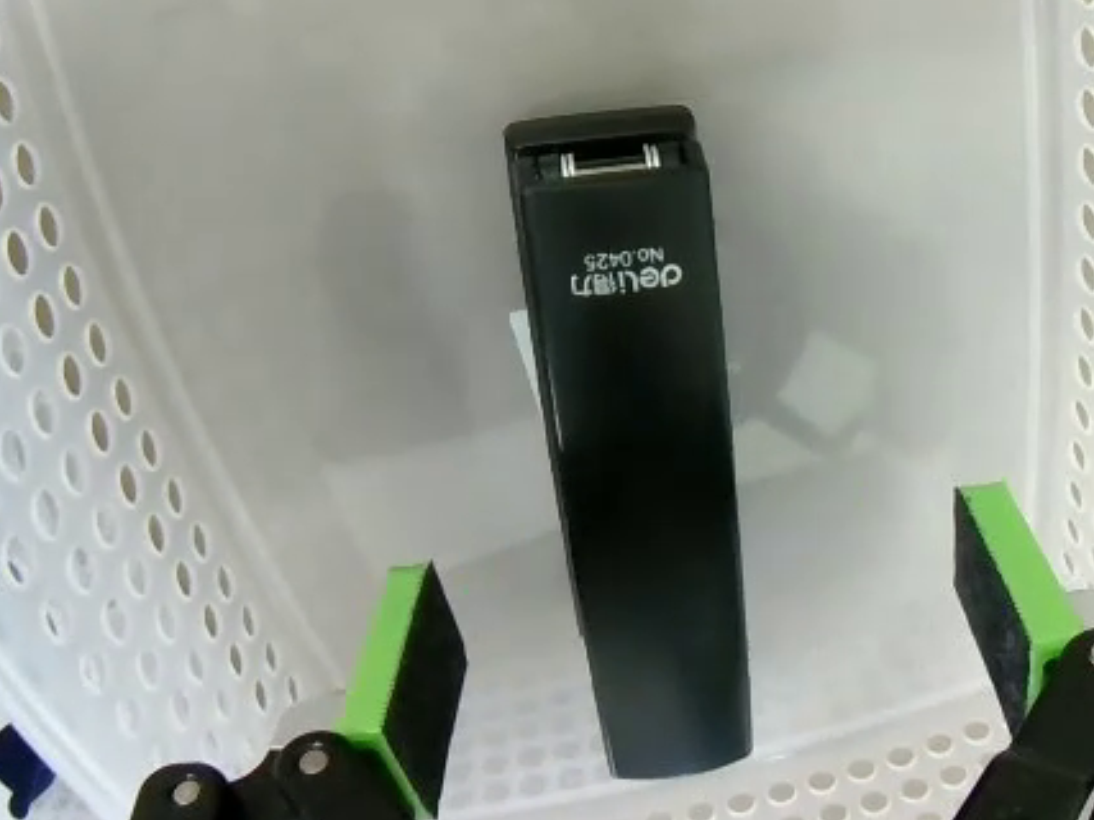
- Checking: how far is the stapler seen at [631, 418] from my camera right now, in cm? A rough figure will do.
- Approx. 14 centimetres
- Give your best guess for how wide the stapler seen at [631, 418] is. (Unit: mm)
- Approx. 28 millimetres
